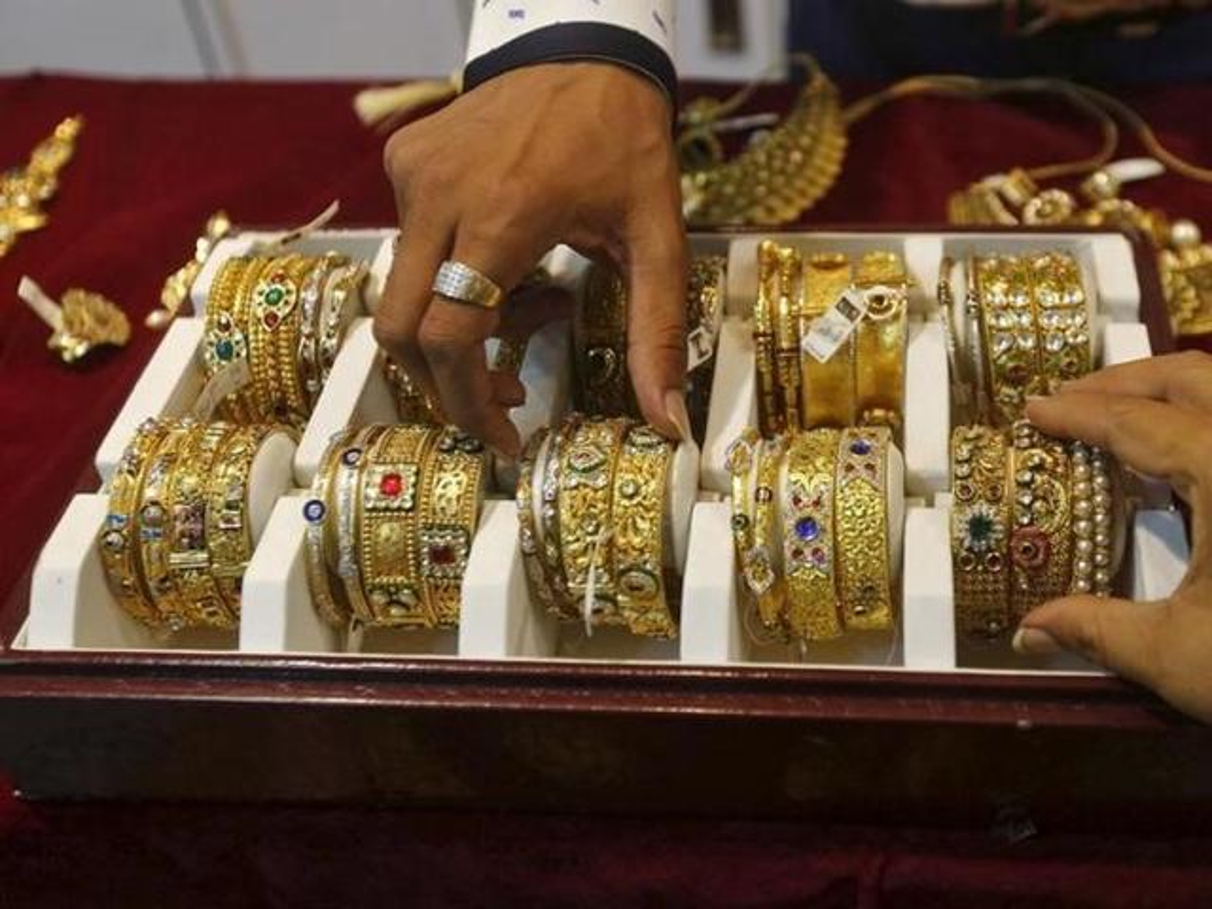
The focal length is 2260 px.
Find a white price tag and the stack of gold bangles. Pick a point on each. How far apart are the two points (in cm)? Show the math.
White price tag: at (834, 326), depth ≈ 69.8 cm
Stack of gold bangles: at (599, 523), depth ≈ 65.7 cm
Offset across the image ≈ 9.4 cm
Depth offset = 69.8 − 65.7 = 4.1 cm
Distance = √(offset across the image² + depth offset²) = √(9.4² + 4.1²) = 10.3 cm
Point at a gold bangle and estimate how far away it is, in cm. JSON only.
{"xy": [980, 531], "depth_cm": 65.1}
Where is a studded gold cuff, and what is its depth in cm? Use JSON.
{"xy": [811, 536], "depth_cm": 64.8}
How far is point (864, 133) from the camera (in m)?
0.906
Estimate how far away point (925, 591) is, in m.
0.633
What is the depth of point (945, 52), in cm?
91.3
